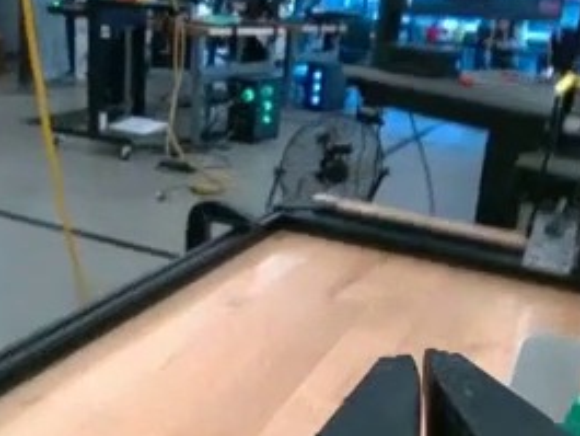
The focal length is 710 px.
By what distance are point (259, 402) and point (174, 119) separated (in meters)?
3.976

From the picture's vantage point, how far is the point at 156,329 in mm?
568

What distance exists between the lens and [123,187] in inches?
144.28

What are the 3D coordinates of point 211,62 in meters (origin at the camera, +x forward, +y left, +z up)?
(4.444, 0.473, 0.949)

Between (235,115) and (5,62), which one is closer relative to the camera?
(235,115)

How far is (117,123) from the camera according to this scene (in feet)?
14.120

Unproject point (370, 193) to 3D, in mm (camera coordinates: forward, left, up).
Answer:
(3439, -399, 115)

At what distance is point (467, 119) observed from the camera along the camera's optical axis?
3.888ft

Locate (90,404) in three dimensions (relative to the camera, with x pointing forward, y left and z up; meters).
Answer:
(0.463, 0.127, -0.120)

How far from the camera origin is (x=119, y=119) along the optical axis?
173.81 inches

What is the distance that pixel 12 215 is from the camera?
3.140m

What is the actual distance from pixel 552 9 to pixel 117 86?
3255mm

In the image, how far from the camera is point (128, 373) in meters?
0.502

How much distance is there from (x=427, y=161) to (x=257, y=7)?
6.537 feet

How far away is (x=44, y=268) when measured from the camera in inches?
104.31

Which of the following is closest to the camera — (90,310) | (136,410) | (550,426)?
(550,426)

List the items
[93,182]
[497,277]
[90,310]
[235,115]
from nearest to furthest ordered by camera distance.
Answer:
[90,310] → [497,277] → [93,182] → [235,115]

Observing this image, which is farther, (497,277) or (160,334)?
(497,277)

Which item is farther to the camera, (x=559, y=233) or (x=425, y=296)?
(x=559, y=233)

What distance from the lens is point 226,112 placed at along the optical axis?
454.5cm

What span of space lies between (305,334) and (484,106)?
71.0cm

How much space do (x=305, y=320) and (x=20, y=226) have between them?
2674mm

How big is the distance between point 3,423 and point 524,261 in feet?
1.755
